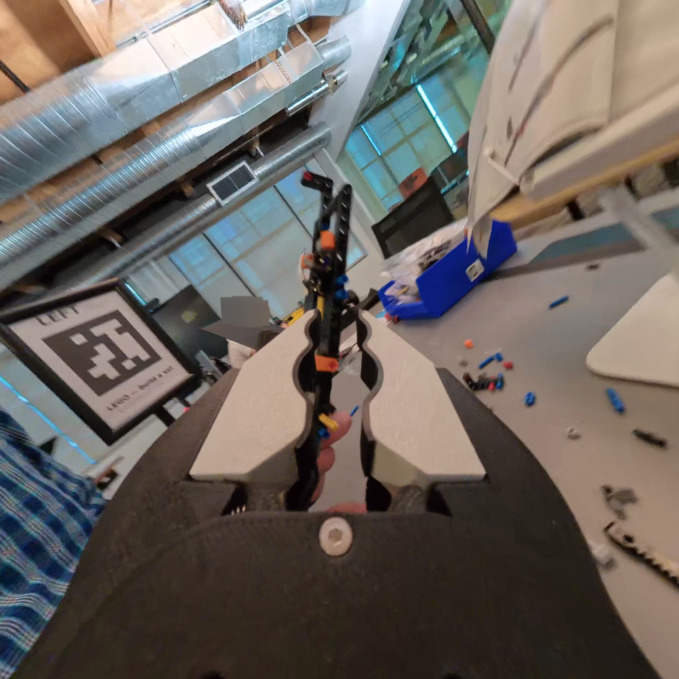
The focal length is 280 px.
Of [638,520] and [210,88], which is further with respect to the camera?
[210,88]

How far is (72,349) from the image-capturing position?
22.72 inches

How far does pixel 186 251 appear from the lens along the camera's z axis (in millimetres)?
4860

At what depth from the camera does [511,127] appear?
0.25 metres

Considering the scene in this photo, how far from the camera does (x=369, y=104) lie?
4556mm

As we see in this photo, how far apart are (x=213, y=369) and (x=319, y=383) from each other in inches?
74.72

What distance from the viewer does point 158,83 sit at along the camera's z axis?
2201 millimetres

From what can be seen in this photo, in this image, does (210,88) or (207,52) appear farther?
(210,88)

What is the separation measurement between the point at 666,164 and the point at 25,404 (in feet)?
22.51

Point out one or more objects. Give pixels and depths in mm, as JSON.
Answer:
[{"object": "marker plate", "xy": [99, 356], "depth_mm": 609}, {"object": "blue bin", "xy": [452, 283], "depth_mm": 618}, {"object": "white board", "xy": [643, 349], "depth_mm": 246}]

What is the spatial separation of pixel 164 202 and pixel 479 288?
513.5 cm

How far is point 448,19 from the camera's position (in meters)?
4.23

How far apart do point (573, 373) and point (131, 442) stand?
5.60 meters

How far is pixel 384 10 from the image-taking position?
277.5 centimetres

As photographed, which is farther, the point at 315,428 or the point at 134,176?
the point at 134,176

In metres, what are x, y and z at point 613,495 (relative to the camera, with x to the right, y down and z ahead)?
(0.168, 0.095, 0.174)

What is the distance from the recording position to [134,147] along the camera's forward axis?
2.74 metres

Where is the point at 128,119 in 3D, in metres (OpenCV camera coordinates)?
(-1.692, -1.760, 2.281)
